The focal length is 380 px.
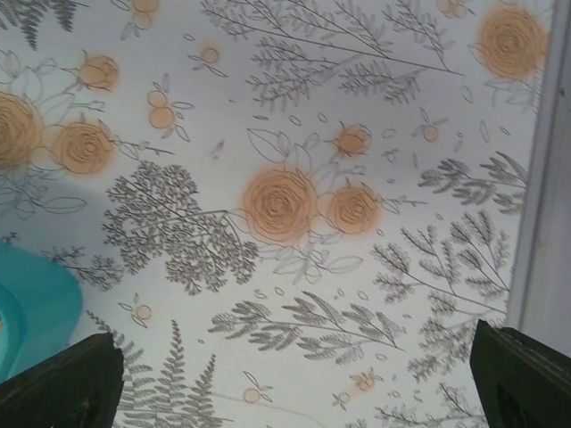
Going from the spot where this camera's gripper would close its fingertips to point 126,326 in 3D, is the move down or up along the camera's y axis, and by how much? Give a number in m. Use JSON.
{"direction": "down", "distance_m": 0.024}

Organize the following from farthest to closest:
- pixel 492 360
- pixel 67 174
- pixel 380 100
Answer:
1. pixel 380 100
2. pixel 67 174
3. pixel 492 360

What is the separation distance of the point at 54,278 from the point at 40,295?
0.072 feet

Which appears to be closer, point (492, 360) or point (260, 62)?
point (492, 360)

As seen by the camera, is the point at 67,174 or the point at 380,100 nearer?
the point at 67,174

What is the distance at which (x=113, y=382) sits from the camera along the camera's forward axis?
9.3cm

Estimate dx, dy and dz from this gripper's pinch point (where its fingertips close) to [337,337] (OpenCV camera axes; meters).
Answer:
(0.025, 0.034, 0.118)

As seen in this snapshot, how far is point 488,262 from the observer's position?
0.224 m

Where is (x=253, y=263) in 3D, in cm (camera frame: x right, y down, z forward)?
(-1.7, 2.7, 20.8)

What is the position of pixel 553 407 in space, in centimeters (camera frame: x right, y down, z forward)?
(5.0, 3.6, 6.9)

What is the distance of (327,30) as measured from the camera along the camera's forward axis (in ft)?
0.706

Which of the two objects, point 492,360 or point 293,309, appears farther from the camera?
point 293,309

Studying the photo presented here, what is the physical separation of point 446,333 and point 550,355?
15.8cm

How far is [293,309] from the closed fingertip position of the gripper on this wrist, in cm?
11.7

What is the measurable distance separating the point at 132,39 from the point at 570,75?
0.263 meters

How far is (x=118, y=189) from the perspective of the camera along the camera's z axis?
201 mm

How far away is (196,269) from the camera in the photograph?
0.205 metres

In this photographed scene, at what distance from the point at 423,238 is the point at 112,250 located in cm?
17.0

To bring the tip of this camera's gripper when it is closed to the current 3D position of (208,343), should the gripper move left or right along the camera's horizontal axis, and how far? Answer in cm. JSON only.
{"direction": "left", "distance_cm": 4.6}

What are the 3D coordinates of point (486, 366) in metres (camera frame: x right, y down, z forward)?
(0.051, 0.038, 0.094)

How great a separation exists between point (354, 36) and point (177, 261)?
0.523 feet

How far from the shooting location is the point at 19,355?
144 millimetres

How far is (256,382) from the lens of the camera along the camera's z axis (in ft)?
0.680

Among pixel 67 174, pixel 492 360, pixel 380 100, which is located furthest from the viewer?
pixel 380 100

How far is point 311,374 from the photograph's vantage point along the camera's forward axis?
211 mm

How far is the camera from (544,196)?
9.11 inches

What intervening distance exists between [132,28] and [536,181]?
249 millimetres
